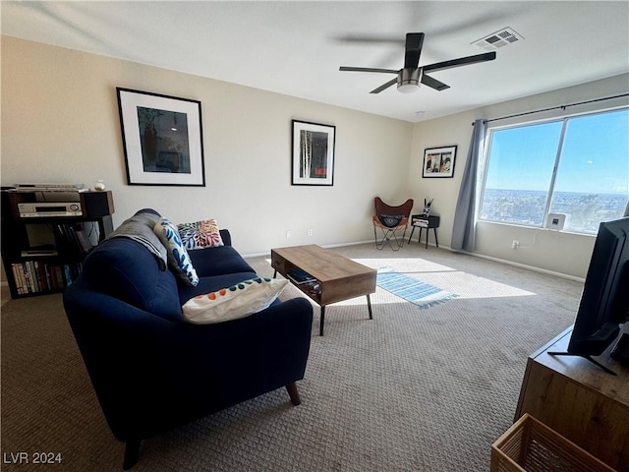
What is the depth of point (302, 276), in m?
2.277
